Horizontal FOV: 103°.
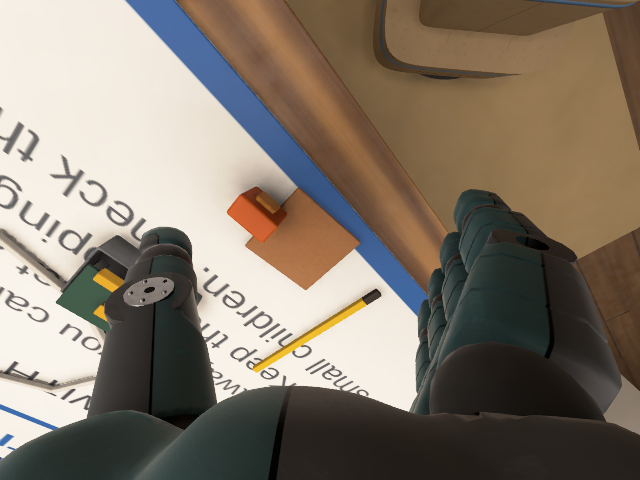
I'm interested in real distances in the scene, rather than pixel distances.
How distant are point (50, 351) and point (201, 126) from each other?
42.4 centimetres

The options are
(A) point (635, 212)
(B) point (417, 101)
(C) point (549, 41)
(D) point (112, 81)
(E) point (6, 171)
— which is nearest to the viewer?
(D) point (112, 81)

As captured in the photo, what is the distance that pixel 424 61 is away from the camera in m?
0.719

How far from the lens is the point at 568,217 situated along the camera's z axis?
114.7 centimetres

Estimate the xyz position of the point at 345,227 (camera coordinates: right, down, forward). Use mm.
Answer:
(29, -14, 288)

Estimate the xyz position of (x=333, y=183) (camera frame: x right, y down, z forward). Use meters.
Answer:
(0.014, -0.059, 0.270)

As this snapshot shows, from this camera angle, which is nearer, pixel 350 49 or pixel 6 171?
pixel 6 171

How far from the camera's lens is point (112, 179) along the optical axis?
262 mm

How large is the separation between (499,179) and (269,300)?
1.140 metres

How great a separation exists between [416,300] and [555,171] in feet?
3.799

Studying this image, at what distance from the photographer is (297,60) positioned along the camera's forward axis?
220 mm

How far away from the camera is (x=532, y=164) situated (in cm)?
103.9

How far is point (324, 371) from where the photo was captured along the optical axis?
0.405 meters

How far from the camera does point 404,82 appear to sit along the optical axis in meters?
0.906

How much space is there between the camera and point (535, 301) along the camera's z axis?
0.191 feet

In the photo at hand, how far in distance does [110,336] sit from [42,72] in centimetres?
27.1

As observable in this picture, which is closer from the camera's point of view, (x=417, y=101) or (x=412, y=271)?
(x=412, y=271)

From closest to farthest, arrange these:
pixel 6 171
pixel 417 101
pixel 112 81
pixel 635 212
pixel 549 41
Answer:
pixel 112 81 → pixel 6 171 → pixel 549 41 → pixel 417 101 → pixel 635 212

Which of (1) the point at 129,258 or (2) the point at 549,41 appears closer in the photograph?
(1) the point at 129,258

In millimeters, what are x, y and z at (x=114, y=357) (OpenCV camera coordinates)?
(-66, 38, 82)

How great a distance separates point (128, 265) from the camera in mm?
279

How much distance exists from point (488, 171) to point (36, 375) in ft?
4.595

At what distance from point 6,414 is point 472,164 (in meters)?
1.451
